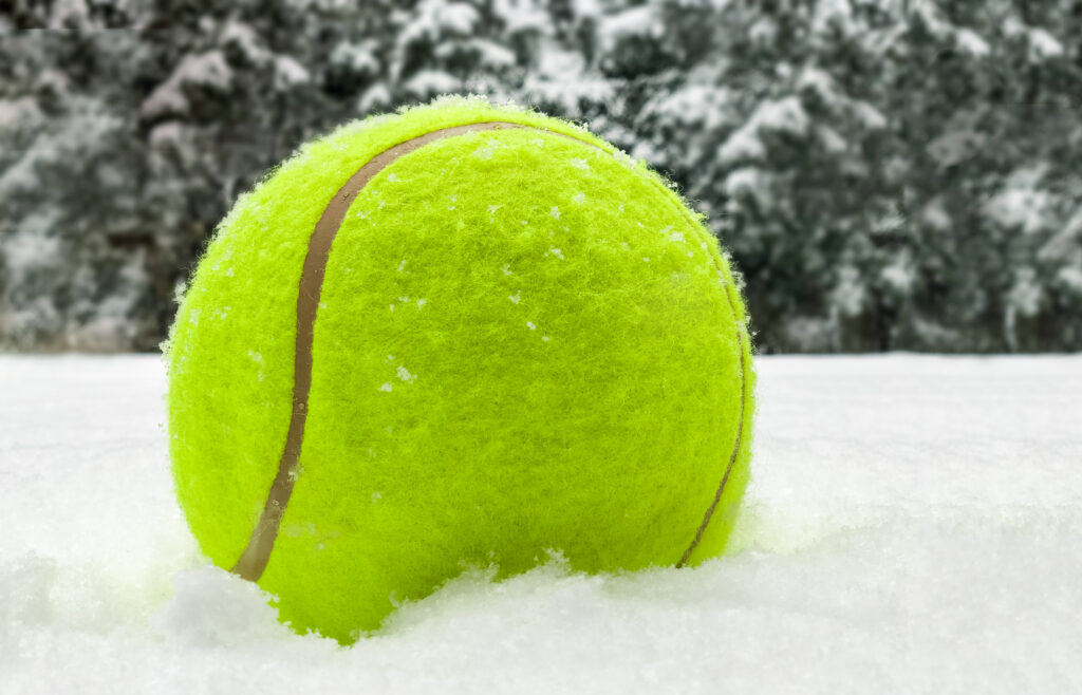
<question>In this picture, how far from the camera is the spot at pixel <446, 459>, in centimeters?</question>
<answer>I'd estimate 16.0 centimeters.</answer>
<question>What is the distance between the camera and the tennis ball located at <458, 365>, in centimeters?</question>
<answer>I'd say 16.0 centimeters.</answer>
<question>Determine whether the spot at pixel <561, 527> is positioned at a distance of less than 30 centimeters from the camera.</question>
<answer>yes</answer>
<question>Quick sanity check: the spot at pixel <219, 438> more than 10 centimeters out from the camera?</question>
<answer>yes</answer>
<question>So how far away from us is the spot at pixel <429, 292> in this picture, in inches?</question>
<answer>It's roughly 6.3 inches from the lens.</answer>
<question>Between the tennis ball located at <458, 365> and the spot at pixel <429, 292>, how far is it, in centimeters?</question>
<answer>Somewhere around 0.9 centimeters.</answer>
